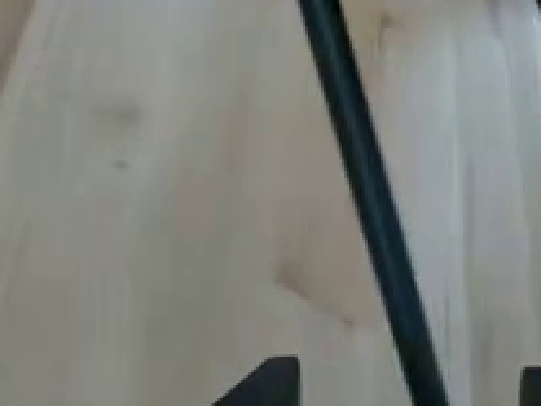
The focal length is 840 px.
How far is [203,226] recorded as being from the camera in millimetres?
235

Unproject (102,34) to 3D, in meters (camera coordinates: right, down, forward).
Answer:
(-0.047, -0.047, 0.244)

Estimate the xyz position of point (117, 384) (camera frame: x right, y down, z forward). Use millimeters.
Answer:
(-35, 42, 194)

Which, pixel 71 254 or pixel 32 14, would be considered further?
pixel 32 14

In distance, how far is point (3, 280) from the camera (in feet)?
0.621

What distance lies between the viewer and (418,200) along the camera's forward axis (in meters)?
0.310

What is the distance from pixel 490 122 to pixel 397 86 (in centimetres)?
6.3

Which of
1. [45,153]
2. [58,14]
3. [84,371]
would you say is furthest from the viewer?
[58,14]

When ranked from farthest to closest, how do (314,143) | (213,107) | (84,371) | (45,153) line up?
(314,143) > (213,107) > (45,153) > (84,371)

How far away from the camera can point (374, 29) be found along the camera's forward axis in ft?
1.131

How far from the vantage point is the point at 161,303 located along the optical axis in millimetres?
214

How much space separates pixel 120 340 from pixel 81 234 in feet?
0.092

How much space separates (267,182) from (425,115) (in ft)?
0.351

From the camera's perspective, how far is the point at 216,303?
225 millimetres

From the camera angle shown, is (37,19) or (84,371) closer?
(84,371)

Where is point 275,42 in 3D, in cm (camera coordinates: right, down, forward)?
(0.3, -5.6, 29.7)

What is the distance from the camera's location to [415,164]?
0.319 metres

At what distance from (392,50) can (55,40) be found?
0.158 meters

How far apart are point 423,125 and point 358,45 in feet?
0.134

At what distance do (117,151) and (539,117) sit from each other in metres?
0.257

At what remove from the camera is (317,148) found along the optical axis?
28.5 centimetres

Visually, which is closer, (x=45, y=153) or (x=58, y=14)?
(x=45, y=153)

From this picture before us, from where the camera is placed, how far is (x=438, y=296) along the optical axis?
291 millimetres
